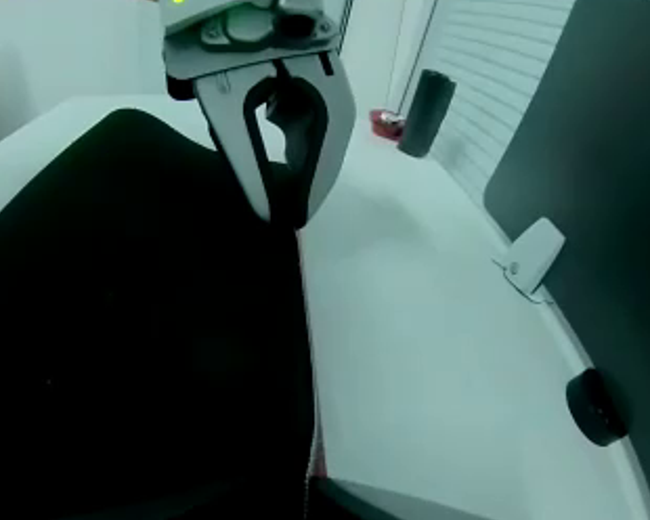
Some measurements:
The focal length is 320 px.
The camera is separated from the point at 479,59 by 16 in.
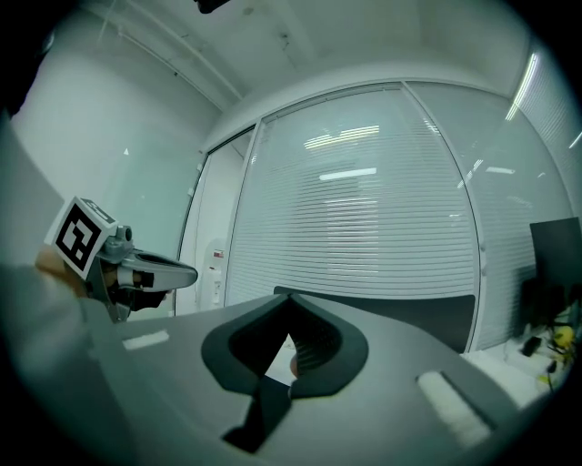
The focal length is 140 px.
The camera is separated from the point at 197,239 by 70 in.
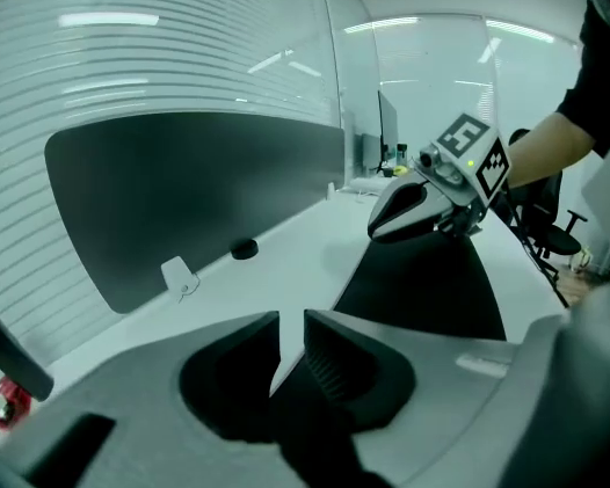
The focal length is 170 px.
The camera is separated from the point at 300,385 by 5 in.
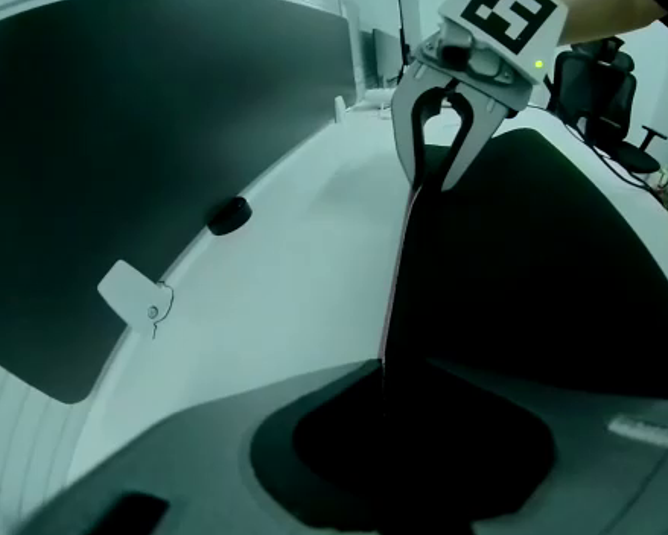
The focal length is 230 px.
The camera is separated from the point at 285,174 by 13 in.
